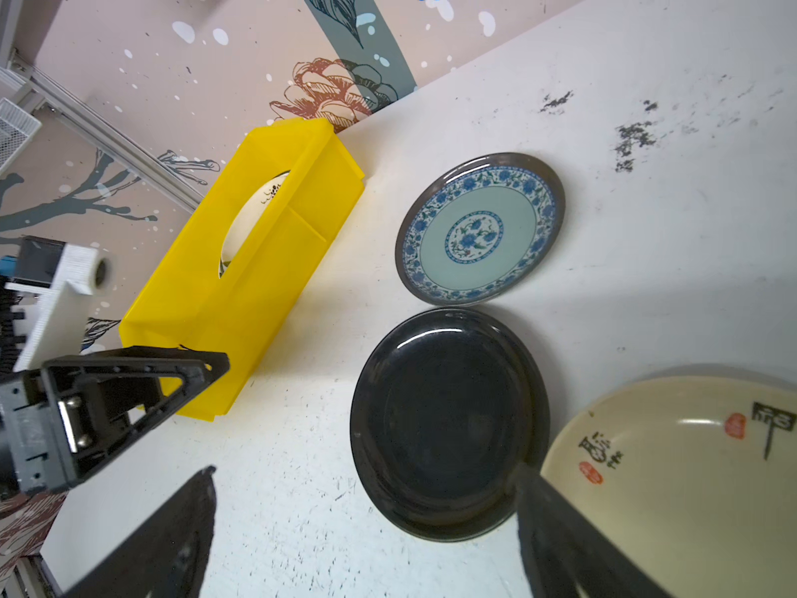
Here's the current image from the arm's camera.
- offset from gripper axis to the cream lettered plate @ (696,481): Right 163 mm, down 63 mm
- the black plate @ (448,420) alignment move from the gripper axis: Right 60 mm, down 99 mm
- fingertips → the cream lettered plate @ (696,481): 182 mm
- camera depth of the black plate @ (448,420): 247 mm
